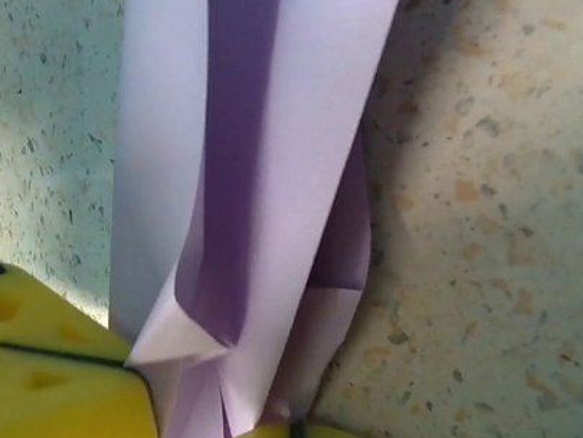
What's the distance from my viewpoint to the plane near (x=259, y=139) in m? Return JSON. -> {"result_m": 0.086}
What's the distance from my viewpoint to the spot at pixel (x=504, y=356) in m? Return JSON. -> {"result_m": 0.068}
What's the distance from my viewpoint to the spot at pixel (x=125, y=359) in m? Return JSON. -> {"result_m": 0.084}
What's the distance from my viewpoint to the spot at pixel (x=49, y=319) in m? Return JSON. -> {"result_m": 0.088}
